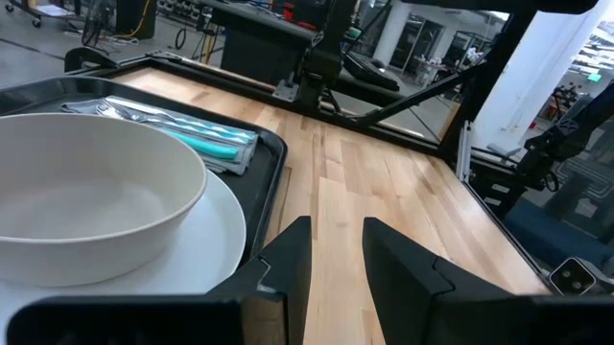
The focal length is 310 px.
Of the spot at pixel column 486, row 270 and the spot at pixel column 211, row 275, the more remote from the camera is the spot at pixel column 486, row 270.
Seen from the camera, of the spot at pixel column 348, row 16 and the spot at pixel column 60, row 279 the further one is the spot at pixel column 348, row 16.
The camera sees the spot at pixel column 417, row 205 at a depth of 516 millimeters.
